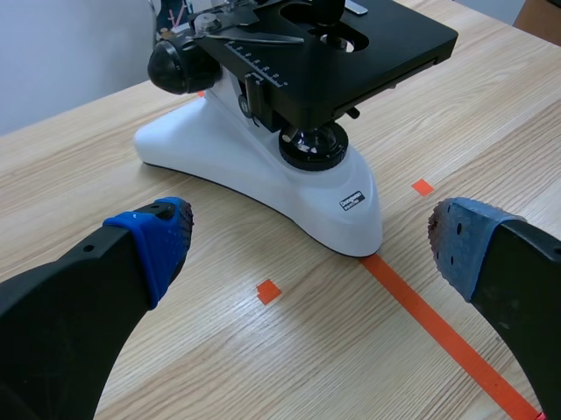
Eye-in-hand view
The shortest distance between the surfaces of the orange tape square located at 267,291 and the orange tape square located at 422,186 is 19.7 centimeters.
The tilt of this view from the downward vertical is 37 deg.
